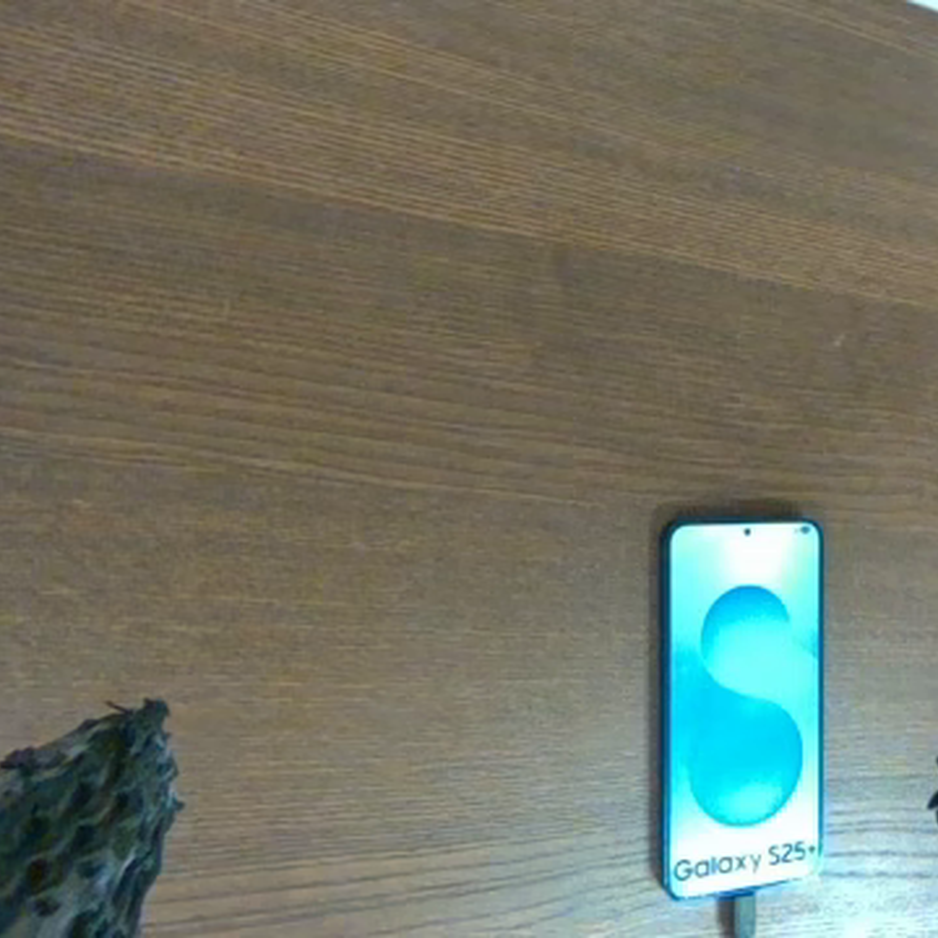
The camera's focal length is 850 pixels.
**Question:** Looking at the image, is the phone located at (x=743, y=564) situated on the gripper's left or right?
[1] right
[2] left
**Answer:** [1] right

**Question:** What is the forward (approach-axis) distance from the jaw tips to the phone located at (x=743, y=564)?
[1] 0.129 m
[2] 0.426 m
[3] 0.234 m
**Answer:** [3] 0.234 m

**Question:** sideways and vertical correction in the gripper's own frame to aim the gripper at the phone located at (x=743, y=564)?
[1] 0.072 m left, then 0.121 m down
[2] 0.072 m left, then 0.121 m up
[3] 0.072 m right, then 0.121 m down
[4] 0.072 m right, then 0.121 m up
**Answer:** [3] 0.072 m right, then 0.121 m down

